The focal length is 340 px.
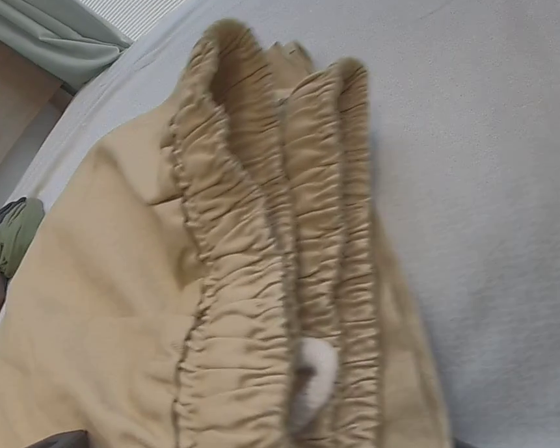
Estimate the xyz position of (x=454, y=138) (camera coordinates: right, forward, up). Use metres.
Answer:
(0.055, 0.100, 0.027)

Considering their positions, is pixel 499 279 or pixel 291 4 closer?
pixel 499 279

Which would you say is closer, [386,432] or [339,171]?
[386,432]

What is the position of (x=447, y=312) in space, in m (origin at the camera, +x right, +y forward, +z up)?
(0.040, 0.074, -0.020)

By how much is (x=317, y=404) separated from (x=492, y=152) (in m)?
0.083

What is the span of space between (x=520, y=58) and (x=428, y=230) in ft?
0.252

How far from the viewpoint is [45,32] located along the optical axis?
0.921 metres

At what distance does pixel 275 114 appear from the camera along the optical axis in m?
0.111

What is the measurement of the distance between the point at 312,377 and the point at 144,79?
496 millimetres

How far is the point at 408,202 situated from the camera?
97 millimetres

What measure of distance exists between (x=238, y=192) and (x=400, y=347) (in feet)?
0.197

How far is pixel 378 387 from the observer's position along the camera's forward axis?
72 millimetres

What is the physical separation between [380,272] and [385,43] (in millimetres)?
120

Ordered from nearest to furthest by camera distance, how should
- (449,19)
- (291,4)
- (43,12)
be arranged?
(449,19), (291,4), (43,12)

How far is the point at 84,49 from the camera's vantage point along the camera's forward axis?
1000 millimetres

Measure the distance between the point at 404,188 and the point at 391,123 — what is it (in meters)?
0.032

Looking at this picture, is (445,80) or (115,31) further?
(115,31)

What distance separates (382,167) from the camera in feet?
0.361

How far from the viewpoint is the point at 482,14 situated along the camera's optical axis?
0.412 feet

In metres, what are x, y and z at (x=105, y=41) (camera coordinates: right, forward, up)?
(-0.596, 1.037, 0.668)

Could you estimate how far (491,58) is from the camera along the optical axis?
0.109 metres

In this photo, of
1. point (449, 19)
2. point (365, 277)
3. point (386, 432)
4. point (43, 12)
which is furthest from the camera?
point (43, 12)

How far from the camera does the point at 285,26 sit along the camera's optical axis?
243mm
